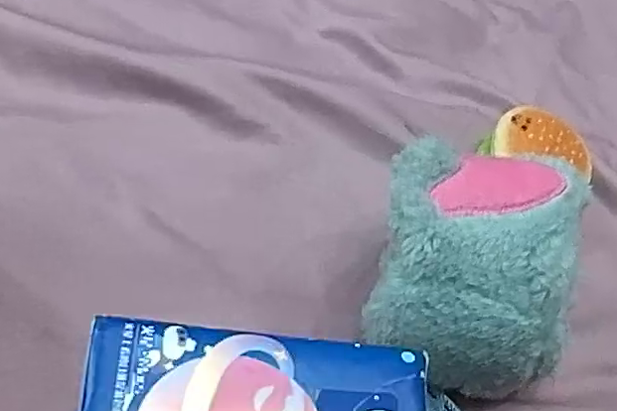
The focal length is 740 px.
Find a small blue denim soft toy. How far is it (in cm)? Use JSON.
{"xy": [482, 254], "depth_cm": 20.8}
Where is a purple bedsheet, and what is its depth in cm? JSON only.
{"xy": [190, 17], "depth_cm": 34.7}
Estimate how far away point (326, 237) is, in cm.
28.6
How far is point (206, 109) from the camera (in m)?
0.311
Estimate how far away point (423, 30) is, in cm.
36.9
